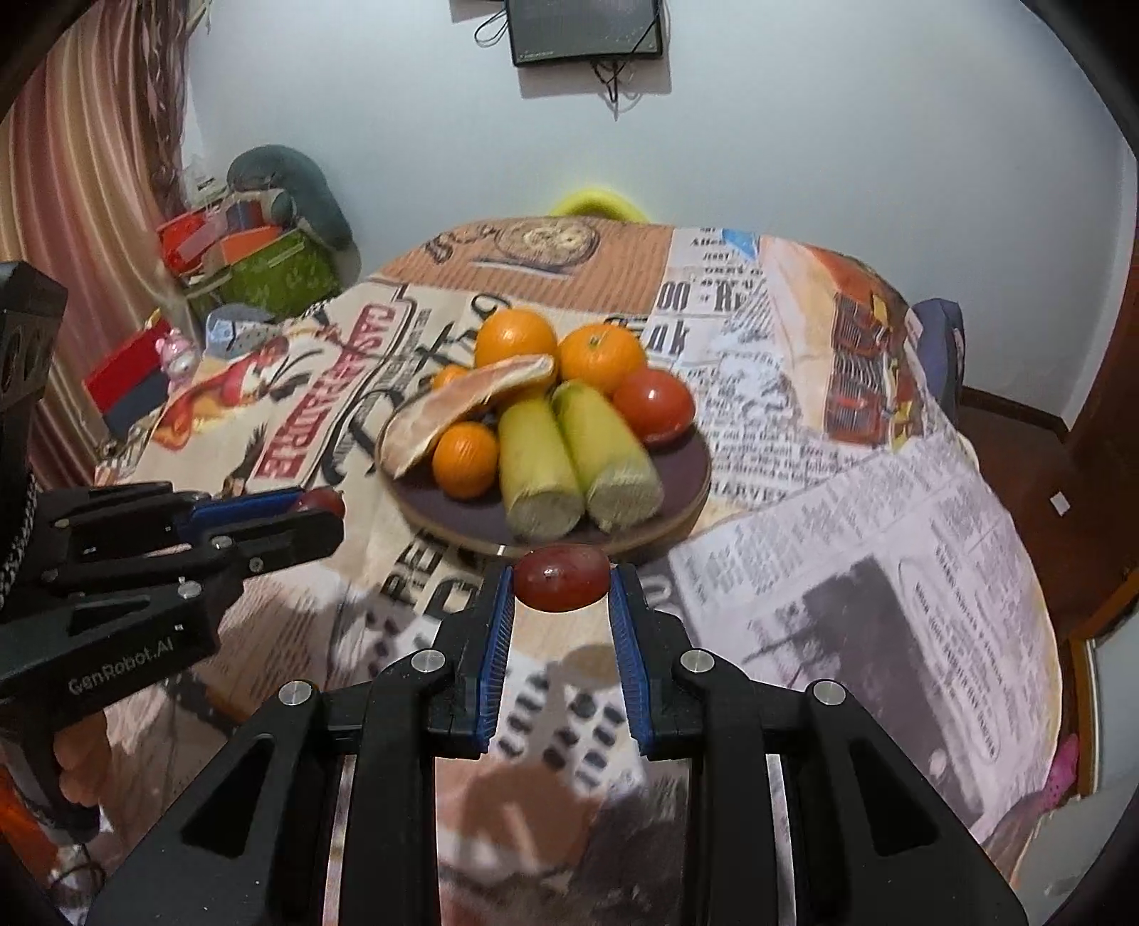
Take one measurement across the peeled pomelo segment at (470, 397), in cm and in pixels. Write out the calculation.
Physical size: about 10.8 cm
Edges: (375, 458), (538, 354)
Apparent size = sqrt((538 - 375)^2 + (458 - 354)^2) = 193 px
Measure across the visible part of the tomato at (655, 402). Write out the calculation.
Physical size: about 4.7 cm
Edges: (633, 373), (680, 435)
Apparent size = sqrt((680 - 633)^2 + (435 - 373)^2) = 78 px
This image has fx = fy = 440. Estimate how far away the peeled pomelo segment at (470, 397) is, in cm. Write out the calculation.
Distance from the camera = focal length * physical size / apparent size = 440 * 10.8 / 193 = 24.6 cm
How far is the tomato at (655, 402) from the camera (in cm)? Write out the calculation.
Distance from the camera = focal length * physical size / apparent size = 440 * 4.7 / 78 = 26.5 cm
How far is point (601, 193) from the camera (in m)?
1.055
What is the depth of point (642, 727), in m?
0.067
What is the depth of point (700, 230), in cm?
47.7
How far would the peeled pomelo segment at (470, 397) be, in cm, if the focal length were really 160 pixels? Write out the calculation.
Distance from the camera = focal length * physical size / apparent size = 160 * 10.8 / 193 = 9.0 cm
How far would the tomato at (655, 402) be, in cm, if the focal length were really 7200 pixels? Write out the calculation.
Distance from the camera = focal length * physical size / apparent size = 7200 * 4.7 / 78 = 433.8 cm
